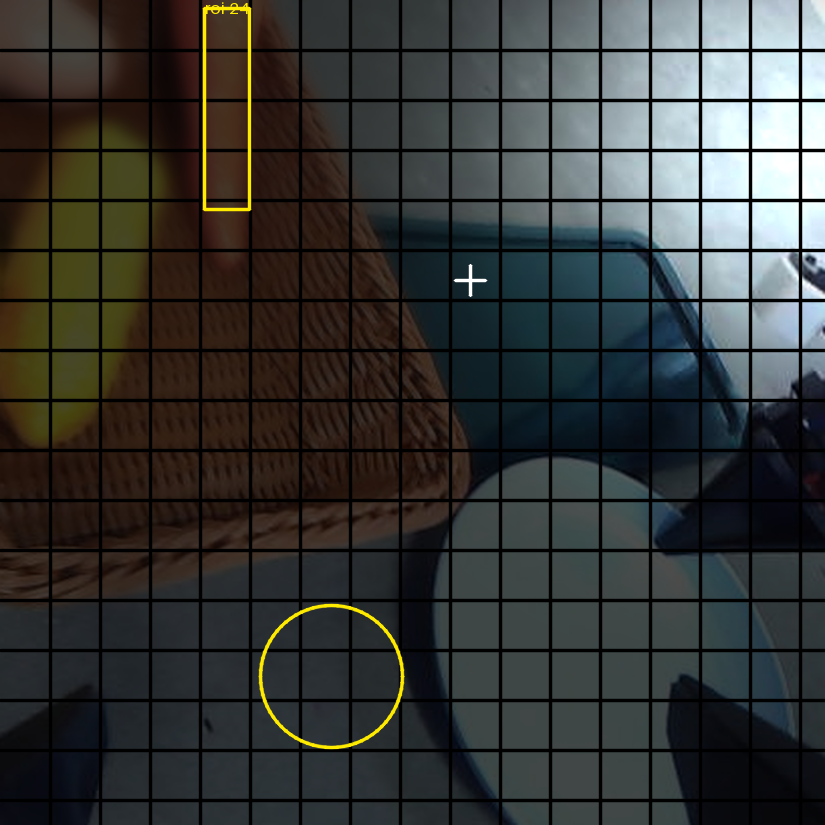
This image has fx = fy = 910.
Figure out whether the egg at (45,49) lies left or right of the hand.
My answer: left.
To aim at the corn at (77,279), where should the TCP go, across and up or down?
About 108 millimeters to the left and 27 millimeters up.
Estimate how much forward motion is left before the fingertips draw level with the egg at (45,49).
Looks like 307 millimeters.
